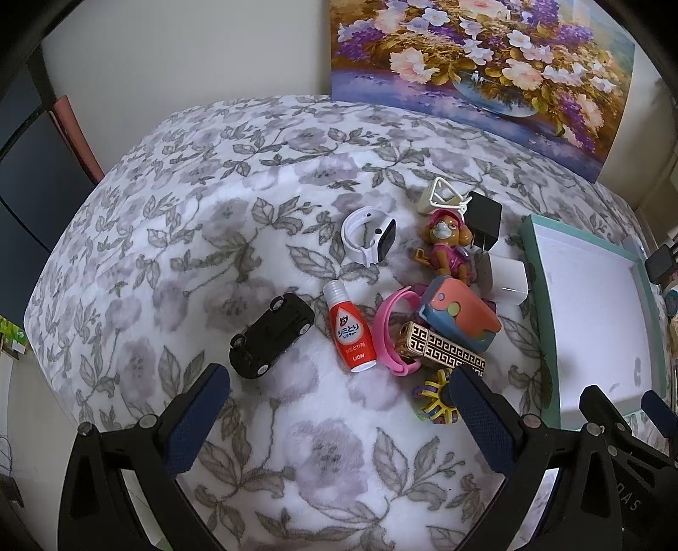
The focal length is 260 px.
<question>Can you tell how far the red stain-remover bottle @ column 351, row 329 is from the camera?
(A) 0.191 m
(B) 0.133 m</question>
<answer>(A) 0.191 m</answer>
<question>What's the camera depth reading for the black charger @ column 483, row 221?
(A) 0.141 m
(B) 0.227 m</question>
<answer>(B) 0.227 m</answer>
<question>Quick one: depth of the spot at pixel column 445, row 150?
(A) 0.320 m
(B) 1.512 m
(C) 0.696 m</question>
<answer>(A) 0.320 m</answer>
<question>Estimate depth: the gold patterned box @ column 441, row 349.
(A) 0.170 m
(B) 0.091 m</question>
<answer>(A) 0.170 m</answer>
